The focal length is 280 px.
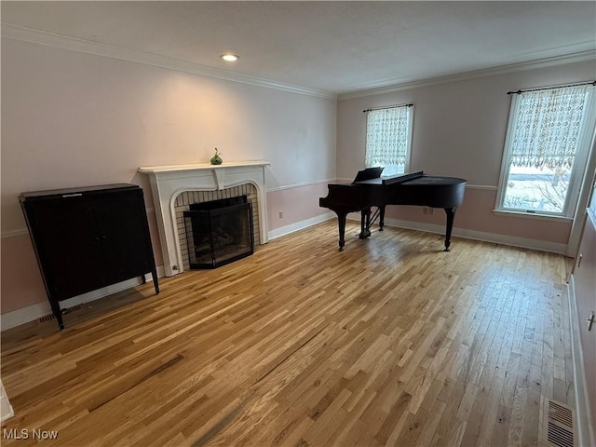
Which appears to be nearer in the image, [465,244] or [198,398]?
[198,398]

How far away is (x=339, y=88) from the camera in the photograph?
4.90m

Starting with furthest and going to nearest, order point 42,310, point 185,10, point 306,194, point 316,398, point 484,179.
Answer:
1. point 306,194
2. point 484,179
3. point 42,310
4. point 185,10
5. point 316,398

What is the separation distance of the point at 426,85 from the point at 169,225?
4.37 metres

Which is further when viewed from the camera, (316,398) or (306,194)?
(306,194)

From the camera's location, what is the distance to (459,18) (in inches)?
87.8

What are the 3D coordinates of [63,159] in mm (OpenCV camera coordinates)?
(-2169, -591, 2547)

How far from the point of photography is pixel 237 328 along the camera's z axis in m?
2.34

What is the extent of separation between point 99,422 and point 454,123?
17.1 ft

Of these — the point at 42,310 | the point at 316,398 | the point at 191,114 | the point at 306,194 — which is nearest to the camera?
the point at 316,398

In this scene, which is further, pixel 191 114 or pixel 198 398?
pixel 191 114

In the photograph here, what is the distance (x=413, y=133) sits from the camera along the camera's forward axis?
185 inches

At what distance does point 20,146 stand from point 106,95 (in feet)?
2.84

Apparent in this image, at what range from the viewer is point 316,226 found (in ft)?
17.7

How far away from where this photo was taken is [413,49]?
2949 millimetres

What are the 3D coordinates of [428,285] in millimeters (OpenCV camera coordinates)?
(1414, 669, 2973)

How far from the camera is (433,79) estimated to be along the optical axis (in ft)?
14.1

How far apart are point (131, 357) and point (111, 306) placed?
0.92 m

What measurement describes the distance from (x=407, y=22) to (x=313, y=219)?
3.66 m

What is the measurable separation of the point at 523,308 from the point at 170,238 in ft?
12.2

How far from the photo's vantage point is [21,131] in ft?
7.60

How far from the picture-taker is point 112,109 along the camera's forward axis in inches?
109

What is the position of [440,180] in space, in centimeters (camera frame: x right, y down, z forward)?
(200, -61, 387)
